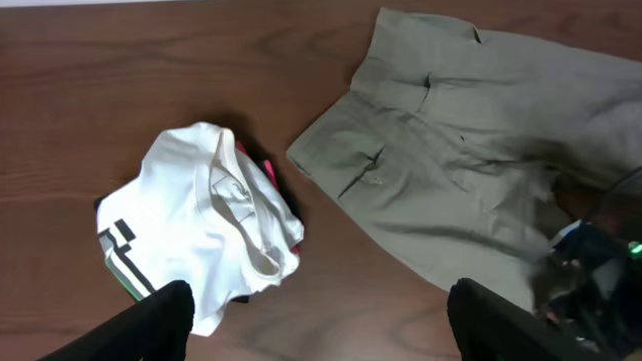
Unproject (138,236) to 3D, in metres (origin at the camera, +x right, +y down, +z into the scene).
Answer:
(-0.193, 0.059, 0.345)

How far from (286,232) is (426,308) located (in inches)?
9.37

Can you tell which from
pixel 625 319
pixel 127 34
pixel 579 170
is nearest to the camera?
pixel 625 319

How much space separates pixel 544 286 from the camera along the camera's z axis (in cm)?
45.3

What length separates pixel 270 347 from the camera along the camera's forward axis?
462mm

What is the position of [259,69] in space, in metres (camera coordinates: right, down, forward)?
(-0.104, -0.190, 0.559)

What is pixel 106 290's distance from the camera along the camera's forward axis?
0.478 m

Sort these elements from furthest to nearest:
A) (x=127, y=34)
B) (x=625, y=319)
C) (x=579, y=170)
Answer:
(x=127, y=34), (x=579, y=170), (x=625, y=319)

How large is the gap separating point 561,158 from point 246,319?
1.777 feet

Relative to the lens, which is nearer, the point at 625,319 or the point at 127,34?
the point at 625,319

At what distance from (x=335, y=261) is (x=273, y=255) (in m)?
0.130

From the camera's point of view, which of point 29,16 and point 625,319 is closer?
point 625,319

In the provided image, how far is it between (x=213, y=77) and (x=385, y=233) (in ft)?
1.253

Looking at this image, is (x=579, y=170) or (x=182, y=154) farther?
(x=579, y=170)

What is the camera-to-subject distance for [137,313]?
0.231ft

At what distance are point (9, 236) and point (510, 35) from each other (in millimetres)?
878

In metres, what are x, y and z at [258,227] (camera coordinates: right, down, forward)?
(-0.074, 0.056, 0.393)

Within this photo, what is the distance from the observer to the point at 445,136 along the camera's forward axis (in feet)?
1.706

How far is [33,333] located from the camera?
0.465 metres

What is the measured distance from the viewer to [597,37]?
22.64 inches

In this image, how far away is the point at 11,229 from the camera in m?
0.497

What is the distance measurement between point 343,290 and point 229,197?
21.6cm

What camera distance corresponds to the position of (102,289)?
47.8 centimetres
